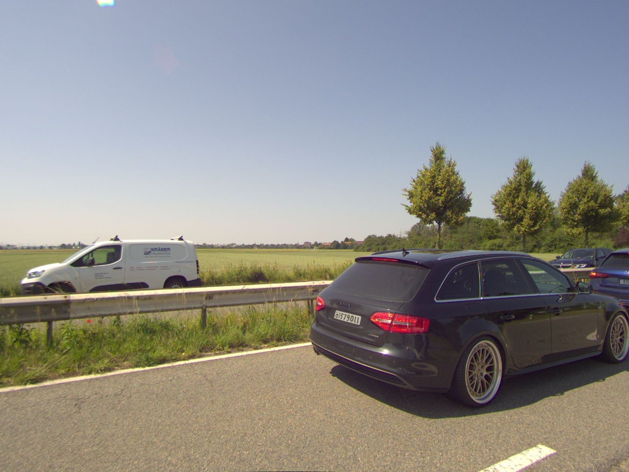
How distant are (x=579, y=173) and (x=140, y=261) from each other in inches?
1951

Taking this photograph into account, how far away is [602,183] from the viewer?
44032 millimetres

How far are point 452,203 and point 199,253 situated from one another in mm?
23021

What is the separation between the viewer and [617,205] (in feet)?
169

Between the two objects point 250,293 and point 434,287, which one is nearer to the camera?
point 434,287

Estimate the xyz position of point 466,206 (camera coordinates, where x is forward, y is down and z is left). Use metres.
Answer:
(30.20, -2.12, -11.51)

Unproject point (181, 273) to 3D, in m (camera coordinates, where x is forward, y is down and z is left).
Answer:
(11.46, 1.10, 4.04)

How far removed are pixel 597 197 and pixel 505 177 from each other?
13.3 meters

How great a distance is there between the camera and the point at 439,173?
29.5 m

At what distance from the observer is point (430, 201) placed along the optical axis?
2974 centimetres

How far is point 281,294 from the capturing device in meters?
6.54

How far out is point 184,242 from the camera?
1174 centimetres

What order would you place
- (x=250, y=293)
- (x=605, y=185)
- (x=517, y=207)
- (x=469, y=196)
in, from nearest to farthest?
(x=250, y=293), (x=469, y=196), (x=517, y=207), (x=605, y=185)

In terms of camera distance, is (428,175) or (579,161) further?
(579,161)

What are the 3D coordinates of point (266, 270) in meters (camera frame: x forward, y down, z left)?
(19.77, 1.72, 2.52)

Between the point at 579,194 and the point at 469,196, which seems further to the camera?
the point at 579,194

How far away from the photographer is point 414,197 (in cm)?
3000

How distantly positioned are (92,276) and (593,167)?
2019 inches

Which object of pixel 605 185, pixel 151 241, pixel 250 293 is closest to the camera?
pixel 250 293

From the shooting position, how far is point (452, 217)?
29.8 meters

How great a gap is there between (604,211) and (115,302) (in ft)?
172

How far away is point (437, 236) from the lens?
31426 mm

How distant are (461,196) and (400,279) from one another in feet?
97.7
